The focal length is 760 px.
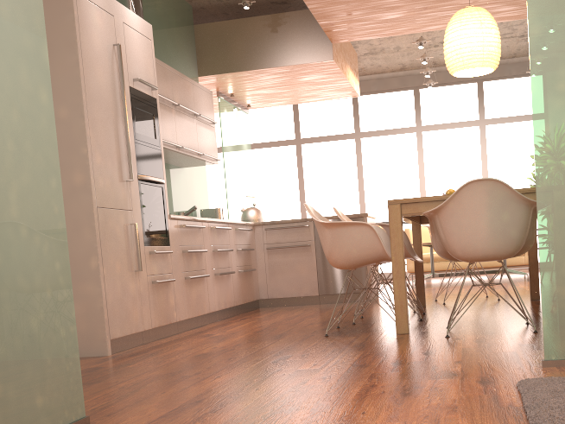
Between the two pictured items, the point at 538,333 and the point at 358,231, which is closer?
the point at 538,333

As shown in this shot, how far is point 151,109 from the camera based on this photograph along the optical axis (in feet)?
18.7

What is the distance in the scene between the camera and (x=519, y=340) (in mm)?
3827

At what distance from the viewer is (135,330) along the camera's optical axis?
5.01 m

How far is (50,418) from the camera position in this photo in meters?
2.36

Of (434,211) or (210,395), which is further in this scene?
(434,211)

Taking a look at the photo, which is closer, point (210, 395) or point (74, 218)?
point (210, 395)

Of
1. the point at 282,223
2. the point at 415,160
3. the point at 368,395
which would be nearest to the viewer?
the point at 368,395

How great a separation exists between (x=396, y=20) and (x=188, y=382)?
556 centimetres

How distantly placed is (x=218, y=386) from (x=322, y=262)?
478cm

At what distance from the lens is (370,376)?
10.1ft

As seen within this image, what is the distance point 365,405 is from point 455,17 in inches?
153

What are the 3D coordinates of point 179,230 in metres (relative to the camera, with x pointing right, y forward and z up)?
(-0.80, 5.97, -0.15)

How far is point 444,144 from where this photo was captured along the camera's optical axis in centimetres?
1267

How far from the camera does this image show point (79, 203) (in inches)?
184

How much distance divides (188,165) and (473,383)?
570 centimetres

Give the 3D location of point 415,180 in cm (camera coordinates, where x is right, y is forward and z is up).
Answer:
(220, 1275, 52)

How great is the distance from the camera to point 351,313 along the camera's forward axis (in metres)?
6.35

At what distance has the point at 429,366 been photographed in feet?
10.6

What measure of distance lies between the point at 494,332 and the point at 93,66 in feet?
9.50

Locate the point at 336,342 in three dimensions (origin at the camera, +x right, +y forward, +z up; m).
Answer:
(0.31, 4.39, -0.76)

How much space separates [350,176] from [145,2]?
600 cm

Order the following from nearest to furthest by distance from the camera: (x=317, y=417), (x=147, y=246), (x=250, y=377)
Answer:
1. (x=317, y=417)
2. (x=250, y=377)
3. (x=147, y=246)
